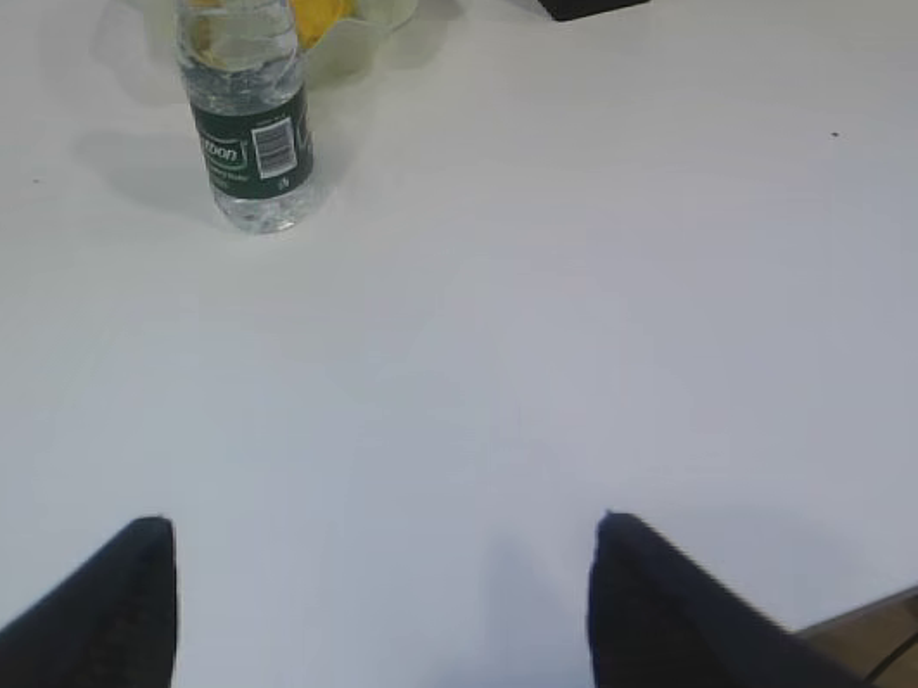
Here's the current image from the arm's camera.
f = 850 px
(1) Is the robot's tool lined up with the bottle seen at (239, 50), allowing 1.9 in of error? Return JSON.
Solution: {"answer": false}
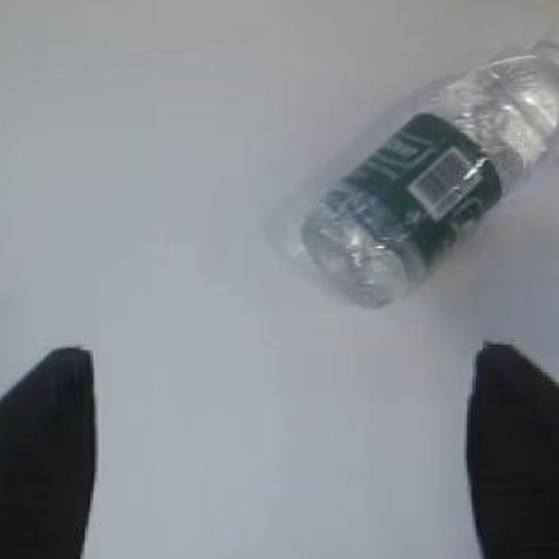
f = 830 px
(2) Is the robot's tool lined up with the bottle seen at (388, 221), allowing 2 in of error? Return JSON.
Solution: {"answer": false}
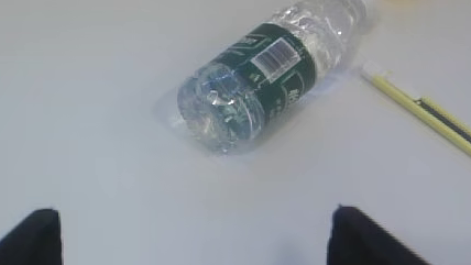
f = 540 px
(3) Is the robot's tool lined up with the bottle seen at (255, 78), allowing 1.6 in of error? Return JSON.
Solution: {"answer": false}
